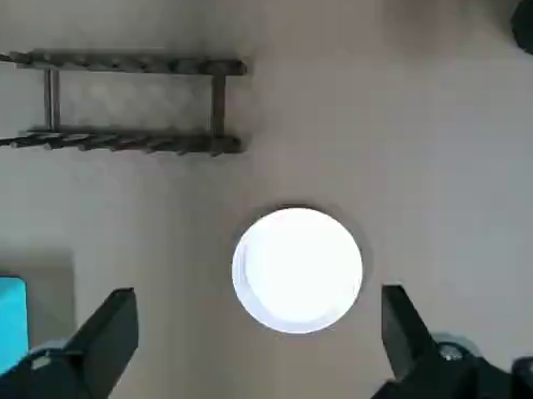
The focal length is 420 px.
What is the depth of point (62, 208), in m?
0.600
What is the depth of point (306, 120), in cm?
58.2
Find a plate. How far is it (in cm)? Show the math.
Location: (296, 269)
Edges: (251, 316), (341, 225)
Size in the image = sqrt((341 - 251)^2 + (316 - 225)^2) = 128 px
Actual size: about 18.7 cm
Distance = focal length * actual size / size in the image = 420 * 18.7 / 128 = 61.4 cm
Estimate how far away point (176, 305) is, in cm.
61.2
